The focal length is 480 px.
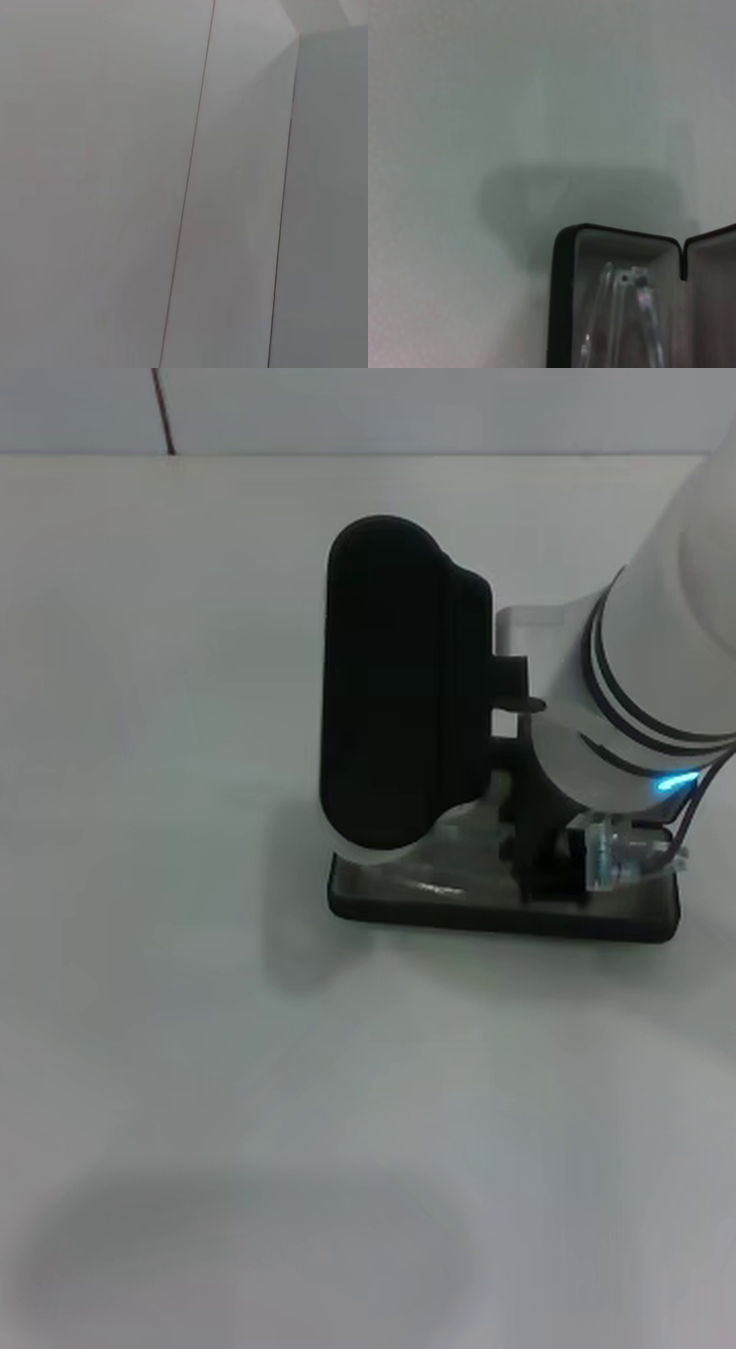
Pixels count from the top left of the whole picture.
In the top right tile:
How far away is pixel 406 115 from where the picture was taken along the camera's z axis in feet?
0.677

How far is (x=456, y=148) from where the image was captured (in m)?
0.211

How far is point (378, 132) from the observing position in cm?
20.2

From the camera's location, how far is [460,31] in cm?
22.2

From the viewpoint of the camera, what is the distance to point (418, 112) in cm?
20.8

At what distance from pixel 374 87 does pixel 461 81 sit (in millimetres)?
37

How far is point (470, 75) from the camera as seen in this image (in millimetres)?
219

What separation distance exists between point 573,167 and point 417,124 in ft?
0.239

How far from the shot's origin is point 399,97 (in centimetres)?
20.7

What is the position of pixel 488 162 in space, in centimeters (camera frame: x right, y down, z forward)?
(-2.8, -1.0, 21.4)

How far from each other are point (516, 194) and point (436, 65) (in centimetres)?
6.8

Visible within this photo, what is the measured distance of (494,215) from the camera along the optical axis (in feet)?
0.693

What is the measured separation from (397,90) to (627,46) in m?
0.116

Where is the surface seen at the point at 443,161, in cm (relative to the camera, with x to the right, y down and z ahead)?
(-4.7, -1.0, 20.8)

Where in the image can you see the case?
(613,242)
